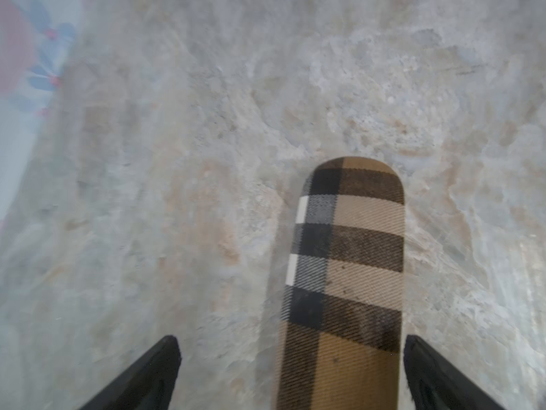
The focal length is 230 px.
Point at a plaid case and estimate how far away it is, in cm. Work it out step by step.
Location: (337, 355)
Edge pixels: (285, 284), (401, 293)
Apparent size = √((401 - 285)² + (293 - 284)²) = 116 px
Physical size ≈ 5.8 cm
Depth = focal length × physical size / apparent size = 230 × 5.8 / 116 = 11.5 cm
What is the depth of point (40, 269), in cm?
23.0
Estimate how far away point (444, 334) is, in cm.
12.9
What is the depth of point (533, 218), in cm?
13.1
